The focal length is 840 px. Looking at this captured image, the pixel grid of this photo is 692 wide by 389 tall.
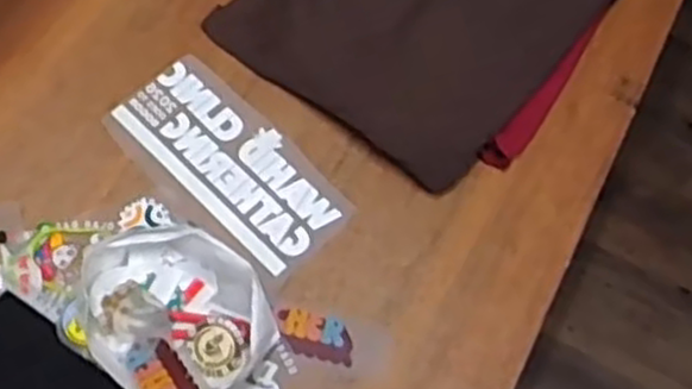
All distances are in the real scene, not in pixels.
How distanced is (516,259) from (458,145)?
0.475 ft

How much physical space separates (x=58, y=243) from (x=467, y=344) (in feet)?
1.449

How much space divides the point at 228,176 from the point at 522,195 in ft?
1.074

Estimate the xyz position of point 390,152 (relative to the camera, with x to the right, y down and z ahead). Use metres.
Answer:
(0.049, -0.046, 0.931)

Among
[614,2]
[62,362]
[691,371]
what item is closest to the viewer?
[62,362]

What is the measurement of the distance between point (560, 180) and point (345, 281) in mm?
275

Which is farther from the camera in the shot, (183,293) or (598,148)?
(598,148)

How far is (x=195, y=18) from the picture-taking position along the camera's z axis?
99.5 cm

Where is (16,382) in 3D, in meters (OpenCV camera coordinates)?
(-0.320, 0.182, 0.797)

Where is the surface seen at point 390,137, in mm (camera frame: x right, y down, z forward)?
(50, -64, 938)

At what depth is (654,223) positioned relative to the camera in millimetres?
1822

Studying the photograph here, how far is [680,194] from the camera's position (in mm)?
1867

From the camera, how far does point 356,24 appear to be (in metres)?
0.971

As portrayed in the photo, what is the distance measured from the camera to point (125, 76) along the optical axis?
3.167 feet

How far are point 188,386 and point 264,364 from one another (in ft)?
0.270

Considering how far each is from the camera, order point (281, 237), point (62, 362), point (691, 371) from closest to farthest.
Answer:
point (62, 362), point (281, 237), point (691, 371)

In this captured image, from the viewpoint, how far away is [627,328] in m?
1.722

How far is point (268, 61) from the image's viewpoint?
0.967 meters

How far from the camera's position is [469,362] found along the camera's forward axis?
2.809ft

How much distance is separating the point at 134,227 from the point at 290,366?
220 millimetres

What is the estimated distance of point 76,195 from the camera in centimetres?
90.0

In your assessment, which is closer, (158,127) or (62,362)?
(62,362)
